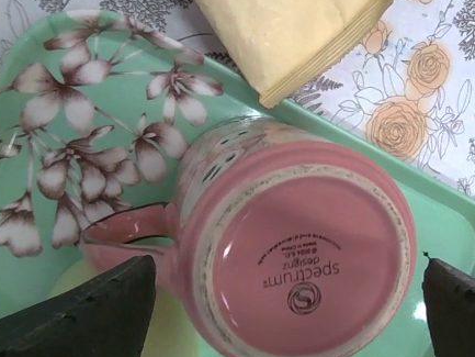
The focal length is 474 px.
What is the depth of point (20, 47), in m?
0.210
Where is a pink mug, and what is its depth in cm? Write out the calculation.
Pixel: (303, 259)
Opposite edges: (198, 332), (331, 143)
Apparent size = sqrt((331 - 198)^2 + (332 - 143)^2) = 231 px
Real size: about 7.7 cm
Depth = focal length * real size / apparent size = 474 * 7.7 / 231 = 15.8 cm
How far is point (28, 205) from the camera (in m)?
0.242
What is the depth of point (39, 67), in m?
0.225
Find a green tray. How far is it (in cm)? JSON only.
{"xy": [457, 232], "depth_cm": 30.9}
